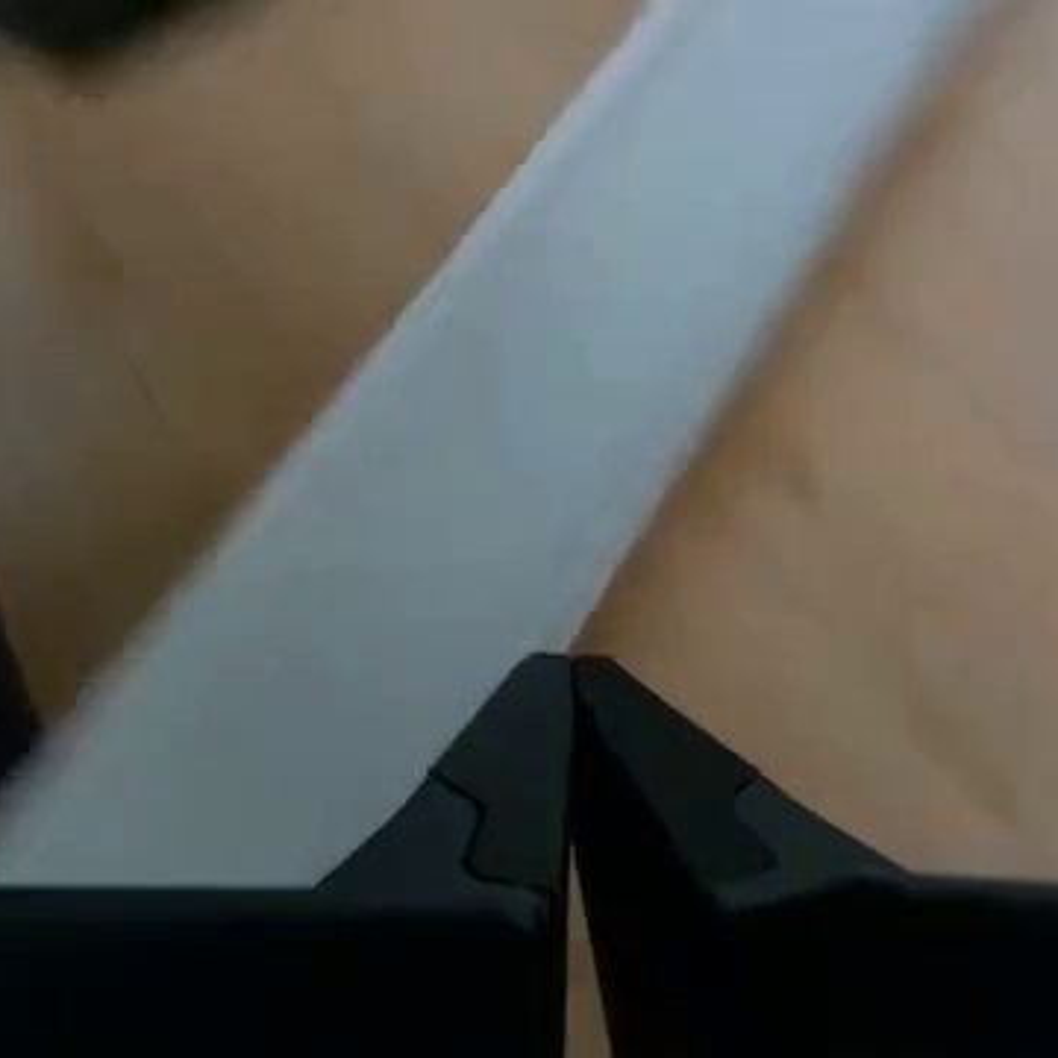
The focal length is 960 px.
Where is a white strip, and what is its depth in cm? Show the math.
Location: (442, 524)
Endpoints: (368, 362), (616, 565)
Apparent size = sqrt((616 - 368)^2 + (565 - 362)^2) = 320 px
Actual size: about 5.0 cm
Distance = focal length * actual size / apparent size = 960 * 5.0 / 320 = 15.0 cm
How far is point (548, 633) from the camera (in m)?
0.14
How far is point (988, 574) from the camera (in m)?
0.13
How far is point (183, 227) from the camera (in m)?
0.18
